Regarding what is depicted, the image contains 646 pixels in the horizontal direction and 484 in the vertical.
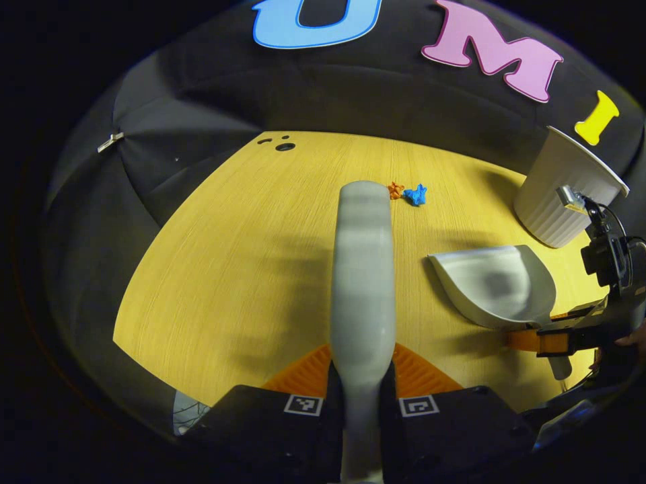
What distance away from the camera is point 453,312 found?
0.740ft

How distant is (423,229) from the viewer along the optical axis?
0.32m

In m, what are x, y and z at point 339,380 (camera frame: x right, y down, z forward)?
(0.005, 0.084, 0.093)

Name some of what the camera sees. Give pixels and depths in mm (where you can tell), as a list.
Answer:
- white ribbed garbage bin (558, 191)
- wooden desktop (231, 268): 287 mm
- small white broom (362, 268): 118 mm
- dustpan (494, 286): 237 mm

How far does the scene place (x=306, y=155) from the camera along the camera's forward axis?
475mm

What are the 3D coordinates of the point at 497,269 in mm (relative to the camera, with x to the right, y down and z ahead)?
(270, 50, 252)

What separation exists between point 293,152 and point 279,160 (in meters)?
0.05

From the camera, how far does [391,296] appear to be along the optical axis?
113 mm

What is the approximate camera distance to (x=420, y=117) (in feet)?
1.38

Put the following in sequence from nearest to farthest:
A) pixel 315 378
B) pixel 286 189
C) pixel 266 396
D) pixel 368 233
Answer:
1. pixel 266 396
2. pixel 315 378
3. pixel 368 233
4. pixel 286 189

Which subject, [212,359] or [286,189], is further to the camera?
[286,189]

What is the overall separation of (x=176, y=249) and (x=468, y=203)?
563 mm

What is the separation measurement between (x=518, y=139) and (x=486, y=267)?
0.45 metres

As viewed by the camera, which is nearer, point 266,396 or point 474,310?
point 266,396

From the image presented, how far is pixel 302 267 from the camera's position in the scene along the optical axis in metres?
0.28

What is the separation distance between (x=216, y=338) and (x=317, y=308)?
140mm

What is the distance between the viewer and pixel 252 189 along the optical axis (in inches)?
15.74

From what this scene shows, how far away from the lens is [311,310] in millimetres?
243
